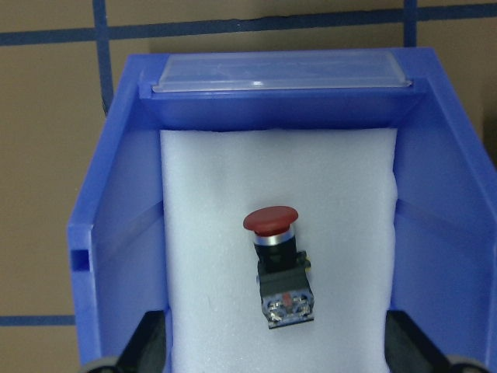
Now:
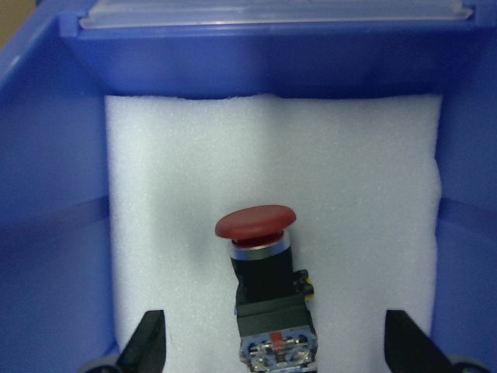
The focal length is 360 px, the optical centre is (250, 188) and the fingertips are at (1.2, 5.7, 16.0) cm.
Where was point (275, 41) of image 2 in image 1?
[283, 100]
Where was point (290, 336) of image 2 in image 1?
[295, 296]
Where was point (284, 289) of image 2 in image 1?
[290, 264]
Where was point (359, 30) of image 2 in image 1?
[340, 94]
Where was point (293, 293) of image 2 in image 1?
[297, 266]
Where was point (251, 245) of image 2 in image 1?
[268, 235]
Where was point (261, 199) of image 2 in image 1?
[272, 201]
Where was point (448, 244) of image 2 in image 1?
[402, 231]
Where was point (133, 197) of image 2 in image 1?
[181, 201]
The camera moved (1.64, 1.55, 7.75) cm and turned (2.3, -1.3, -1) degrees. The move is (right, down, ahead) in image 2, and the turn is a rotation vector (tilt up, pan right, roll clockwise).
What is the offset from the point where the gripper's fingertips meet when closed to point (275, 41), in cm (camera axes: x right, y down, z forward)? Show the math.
Match in image 1: (283, 100)
Lens distortion: small
Without the rotation = (283, 100) rotated by (-2.3, 1.3, 1) degrees = (292, 116)
Parallax in y = 116 − 41 = 75 px
Pixels from centre = 116 − 188 = -72 px
Depth = (focal length × move down − pixels from centre × move ahead) / parallax = (360 × 1.55 − (-72) × 7.75) / 75 = (558 − (-558)) / 75 = 1116 / 75 = 14.9 cm
Right of the camera = (x − centre x) × depth / focal length = (275 − 250) × 14.9 / 360 = 1.0 cm
Down from the camera = (y − centre y) × depth / focal length = (41 − 188) × 14.9 / 360 = -6.1 cm
From the fingertips = (right, down, depth) − fingertips = (1.0, -6.1, 14.9) − (1.2, 5.7, 16.0) = (-0.2, -11.8, -1.1) cm
Would closing now pinch that exact spot? no
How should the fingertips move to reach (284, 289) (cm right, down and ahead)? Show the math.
Match in image 1: (290, 264)
Lens distortion: small
Without the rotation = (290, 264) rotated by (-2.3, 1.3, 1) degrees = (297, 280)
Parallax in x = 297 − 284 = 13 px
Pixels from centre = 297 − 250 = 47 px
Depth = (focal length × move right − pixels from centre × move ahead) / parallax = (360 × 1.64 − 47 × 7.75) / 13 = (590.4 − 364.25) / 13 = 226.15 / 13 = 17.4 cm
Right of the camera = (x − centre x) × depth / focal length = (284 − 250) × 17.4 / 360 = 1.6 cm
Down from the camera = (y − centre y) × depth / focal length = (289 − 188) × 17.4 / 360 = 4.9 cm
From the fingertips = (right, down, depth) − fingertips = (1.6, 4.9, 17.4) − (1.2, 5.7, 16.0) = (0.4, -0.8, 1.4) cm
Would closing now pinch that exact spot? maybe
